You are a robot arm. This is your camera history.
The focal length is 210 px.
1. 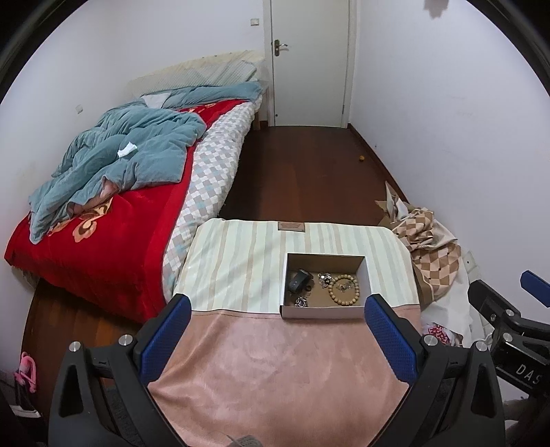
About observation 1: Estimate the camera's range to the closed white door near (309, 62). 1.65 m
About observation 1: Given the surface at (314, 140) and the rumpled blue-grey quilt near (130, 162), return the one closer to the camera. the rumpled blue-grey quilt near (130, 162)
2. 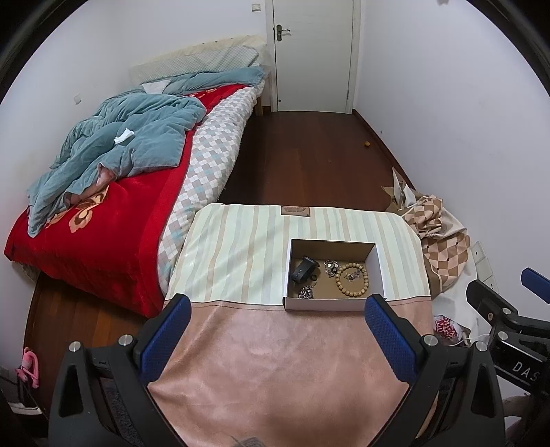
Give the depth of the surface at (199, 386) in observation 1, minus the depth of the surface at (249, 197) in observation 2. -0.93 m
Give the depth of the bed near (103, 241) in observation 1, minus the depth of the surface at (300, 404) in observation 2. 0.21 m
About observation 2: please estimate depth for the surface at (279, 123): 1.92 m
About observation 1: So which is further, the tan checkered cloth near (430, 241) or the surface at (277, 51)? the surface at (277, 51)
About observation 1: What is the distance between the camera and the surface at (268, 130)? 2.18 m
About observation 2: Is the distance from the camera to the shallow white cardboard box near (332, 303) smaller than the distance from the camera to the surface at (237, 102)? yes
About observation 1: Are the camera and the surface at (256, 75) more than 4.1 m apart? no
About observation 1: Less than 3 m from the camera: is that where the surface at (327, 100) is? yes
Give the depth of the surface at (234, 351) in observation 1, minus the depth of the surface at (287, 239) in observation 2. -0.12 m
